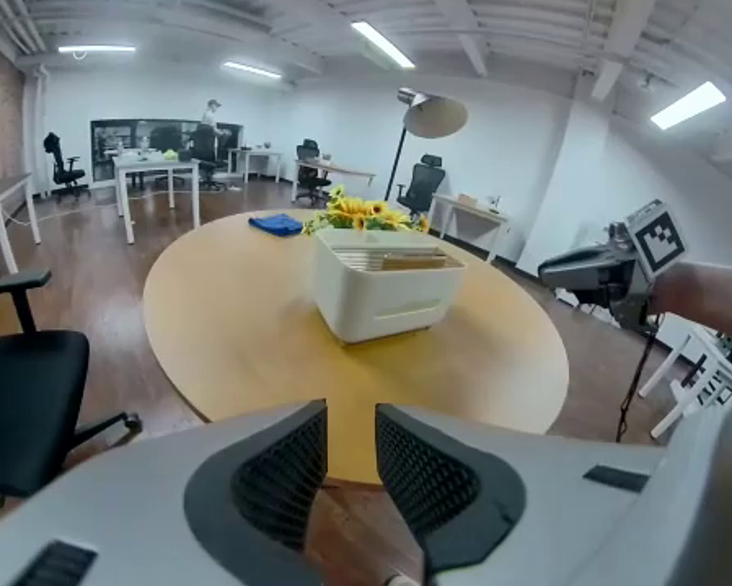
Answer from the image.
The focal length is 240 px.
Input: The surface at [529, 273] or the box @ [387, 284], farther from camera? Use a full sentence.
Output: From the camera's viewpoint, the farther of the surface at [529, 273] and the box @ [387, 284] is the surface at [529, 273].
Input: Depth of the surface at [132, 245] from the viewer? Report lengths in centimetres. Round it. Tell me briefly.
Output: The depth of the surface at [132, 245] is 169 cm.
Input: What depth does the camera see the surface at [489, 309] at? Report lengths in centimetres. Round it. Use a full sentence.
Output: The range from the camera to the surface at [489, 309] is 52 cm.
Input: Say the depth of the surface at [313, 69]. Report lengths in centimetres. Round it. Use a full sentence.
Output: The distance from the camera to the surface at [313, 69] is 353 cm.
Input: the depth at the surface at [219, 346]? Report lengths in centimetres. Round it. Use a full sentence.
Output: The camera is separated from the surface at [219, 346] by 28 cm.
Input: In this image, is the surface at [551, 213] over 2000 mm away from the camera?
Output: Yes.
